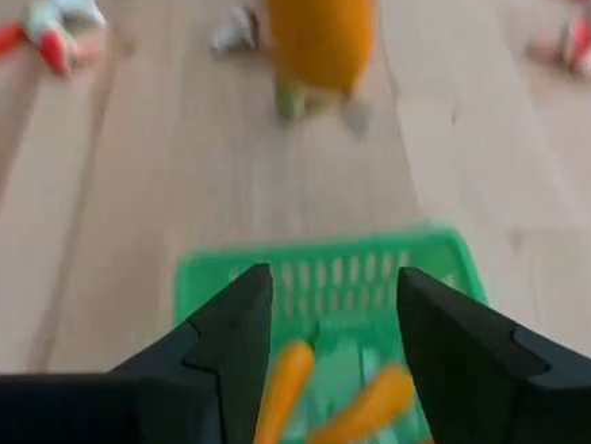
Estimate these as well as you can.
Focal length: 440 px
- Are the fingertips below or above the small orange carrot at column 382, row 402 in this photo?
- In the photo, the fingertips are above the small orange carrot at column 382, row 402.
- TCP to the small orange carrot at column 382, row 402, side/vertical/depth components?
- To get to the small orange carrot at column 382, row 402: 2.5 cm to the right, 8.3 cm down and 4.6 cm forward.
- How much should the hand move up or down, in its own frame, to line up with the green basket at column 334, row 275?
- The up/down offset of the green basket at column 334, row 275 from the tool axis, in the tool frame, is 3.4 cm down.
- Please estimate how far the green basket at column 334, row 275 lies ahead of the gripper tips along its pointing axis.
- Around 6.7 cm forward.
